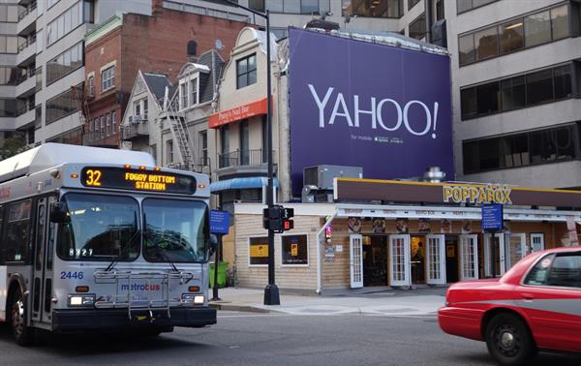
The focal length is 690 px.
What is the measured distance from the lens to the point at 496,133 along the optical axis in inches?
1596

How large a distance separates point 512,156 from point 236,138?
16284 millimetres

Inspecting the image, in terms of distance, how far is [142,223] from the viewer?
1109 centimetres

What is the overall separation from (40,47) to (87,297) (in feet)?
192

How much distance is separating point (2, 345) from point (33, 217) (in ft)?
7.96

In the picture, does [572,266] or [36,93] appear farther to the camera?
[36,93]

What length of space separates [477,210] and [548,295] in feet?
69.7

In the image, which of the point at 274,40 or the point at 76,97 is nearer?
the point at 274,40

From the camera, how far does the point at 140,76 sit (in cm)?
4403

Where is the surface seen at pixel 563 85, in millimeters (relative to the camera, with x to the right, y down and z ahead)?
(14635, -5225, 37031)

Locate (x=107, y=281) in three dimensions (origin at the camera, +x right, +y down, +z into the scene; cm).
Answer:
(-281, 150, 1055)

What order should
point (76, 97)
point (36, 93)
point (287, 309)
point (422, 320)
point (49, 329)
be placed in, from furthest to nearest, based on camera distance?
1. point (36, 93)
2. point (76, 97)
3. point (287, 309)
4. point (422, 320)
5. point (49, 329)

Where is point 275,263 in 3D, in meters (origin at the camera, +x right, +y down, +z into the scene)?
(-0.60, 3.25, 27.77)

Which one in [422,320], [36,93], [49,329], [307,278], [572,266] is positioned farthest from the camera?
[36,93]

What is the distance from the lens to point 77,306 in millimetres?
10328

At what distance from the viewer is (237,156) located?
3472 centimetres

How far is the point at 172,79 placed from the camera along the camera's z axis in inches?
1909

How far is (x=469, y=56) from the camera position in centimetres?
4222

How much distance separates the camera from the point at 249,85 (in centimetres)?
3425

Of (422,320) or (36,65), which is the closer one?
(422,320)

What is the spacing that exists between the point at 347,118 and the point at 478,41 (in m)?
12.8

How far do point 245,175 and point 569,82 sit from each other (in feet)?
59.1

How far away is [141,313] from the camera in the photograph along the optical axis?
10.8 meters
